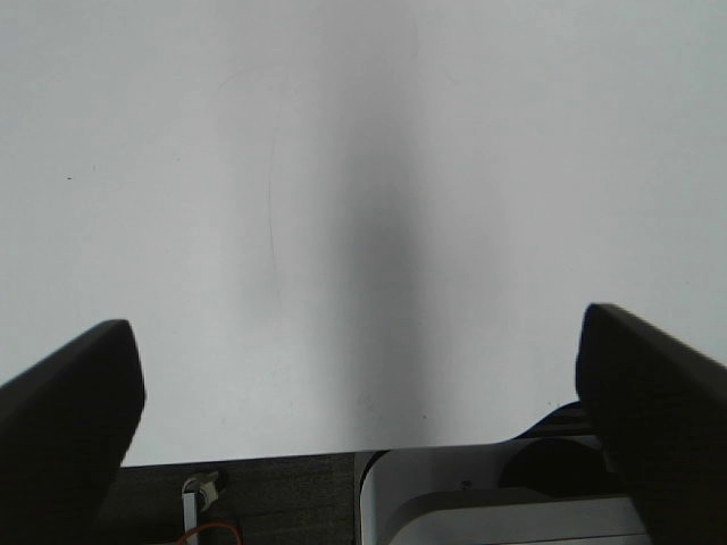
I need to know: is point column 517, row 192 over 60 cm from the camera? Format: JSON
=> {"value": false}
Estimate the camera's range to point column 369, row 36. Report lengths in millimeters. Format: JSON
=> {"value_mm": 356}
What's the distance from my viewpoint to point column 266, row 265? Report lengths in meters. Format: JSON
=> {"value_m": 0.342}
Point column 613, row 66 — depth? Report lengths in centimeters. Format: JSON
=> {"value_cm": 36.7}
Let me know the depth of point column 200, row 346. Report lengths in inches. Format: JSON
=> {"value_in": 13.2}
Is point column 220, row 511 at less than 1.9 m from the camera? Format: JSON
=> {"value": true}
